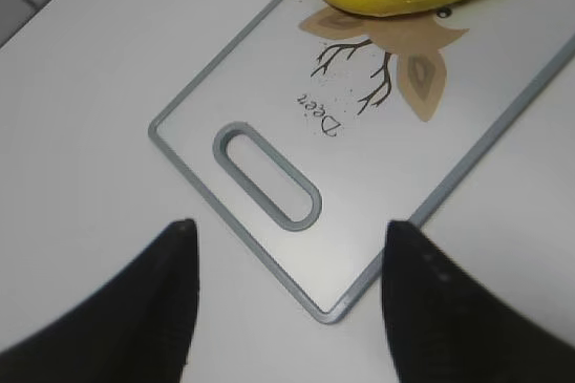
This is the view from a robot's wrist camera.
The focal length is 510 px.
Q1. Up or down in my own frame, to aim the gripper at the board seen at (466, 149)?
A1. down

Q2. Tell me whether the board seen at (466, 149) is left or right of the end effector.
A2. right

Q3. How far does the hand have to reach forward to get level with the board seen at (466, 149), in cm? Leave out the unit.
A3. 24.4

